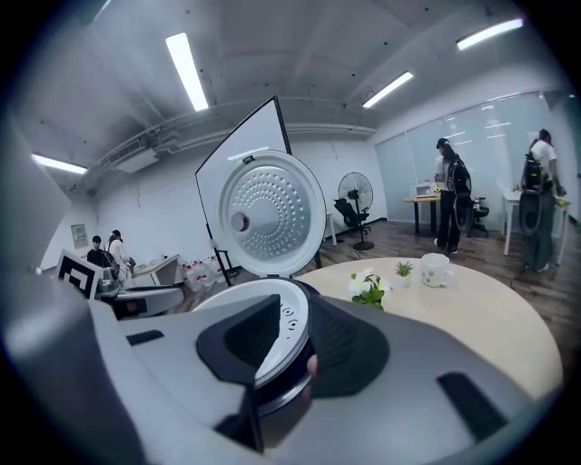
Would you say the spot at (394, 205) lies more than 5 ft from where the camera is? yes
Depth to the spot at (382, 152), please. 10.9 ft
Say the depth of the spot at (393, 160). 10.1 ft
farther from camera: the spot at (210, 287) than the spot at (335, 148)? no
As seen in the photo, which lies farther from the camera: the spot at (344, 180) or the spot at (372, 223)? the spot at (372, 223)
